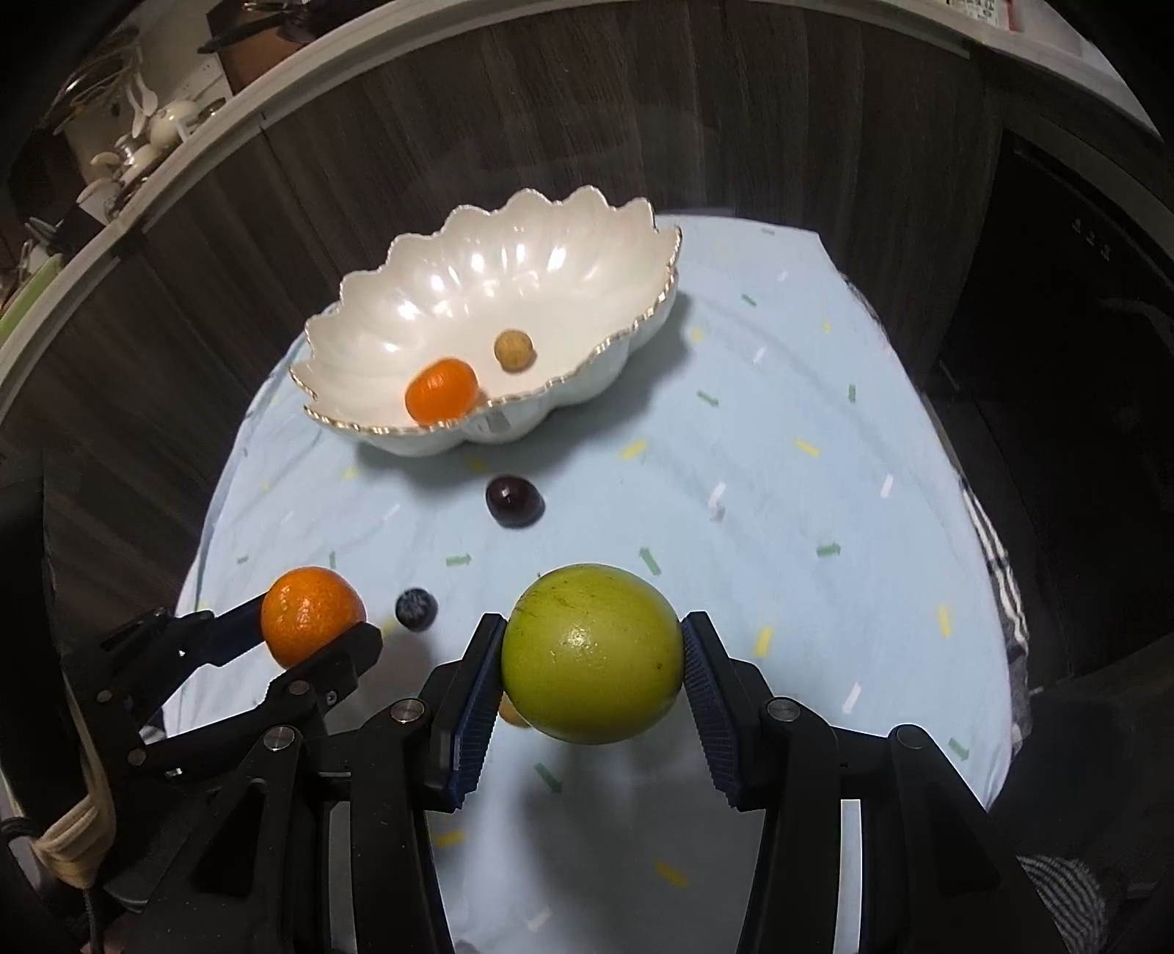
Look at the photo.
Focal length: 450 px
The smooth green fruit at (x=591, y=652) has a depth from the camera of 95 mm.
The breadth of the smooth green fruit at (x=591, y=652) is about 43 mm.
